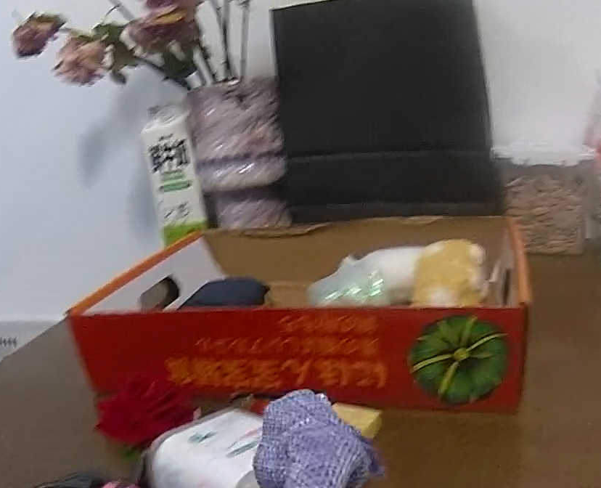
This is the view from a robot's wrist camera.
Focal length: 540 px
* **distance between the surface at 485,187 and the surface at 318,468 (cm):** 54
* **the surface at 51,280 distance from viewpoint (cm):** 110
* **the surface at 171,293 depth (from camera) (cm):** 51
